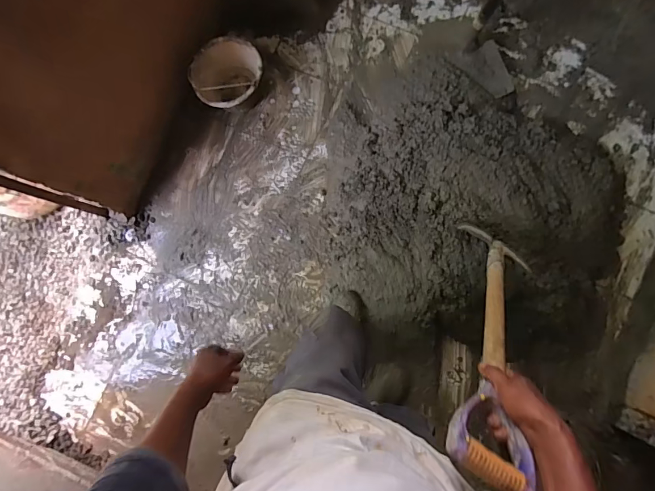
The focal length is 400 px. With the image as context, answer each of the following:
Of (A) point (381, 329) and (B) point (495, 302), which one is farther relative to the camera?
(A) point (381, 329)

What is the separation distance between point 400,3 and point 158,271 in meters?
1.322

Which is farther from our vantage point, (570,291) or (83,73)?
(570,291)

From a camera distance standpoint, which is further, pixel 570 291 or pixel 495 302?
pixel 570 291

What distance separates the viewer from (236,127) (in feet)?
4.854

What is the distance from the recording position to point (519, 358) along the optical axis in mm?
1266

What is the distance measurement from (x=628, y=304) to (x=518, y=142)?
0.628m

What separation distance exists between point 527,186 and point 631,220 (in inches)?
15.72

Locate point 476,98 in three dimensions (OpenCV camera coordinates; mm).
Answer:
(500, -495, 1346)

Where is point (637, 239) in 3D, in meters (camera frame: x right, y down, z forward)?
(1.005, -0.019, 1.298)

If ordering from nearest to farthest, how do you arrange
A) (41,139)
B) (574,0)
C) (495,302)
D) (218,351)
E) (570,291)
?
(218,351) < (495,302) < (41,139) < (570,291) < (574,0)

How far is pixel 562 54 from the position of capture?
1392 millimetres

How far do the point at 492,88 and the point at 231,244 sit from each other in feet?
3.495

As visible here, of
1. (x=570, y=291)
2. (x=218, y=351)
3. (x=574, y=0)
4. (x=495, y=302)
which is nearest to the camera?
(x=218, y=351)

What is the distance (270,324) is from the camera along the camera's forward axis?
1387 millimetres

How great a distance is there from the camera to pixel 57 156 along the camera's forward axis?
1092mm

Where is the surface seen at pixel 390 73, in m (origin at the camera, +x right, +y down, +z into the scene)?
(0.229, -0.620, 1.448)

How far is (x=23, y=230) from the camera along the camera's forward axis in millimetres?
1489

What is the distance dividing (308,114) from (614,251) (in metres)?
1.125

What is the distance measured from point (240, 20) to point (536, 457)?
5.053ft

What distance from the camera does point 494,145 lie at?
1.257 m

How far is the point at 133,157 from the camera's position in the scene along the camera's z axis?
132.4 cm

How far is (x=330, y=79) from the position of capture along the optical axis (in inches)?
57.69
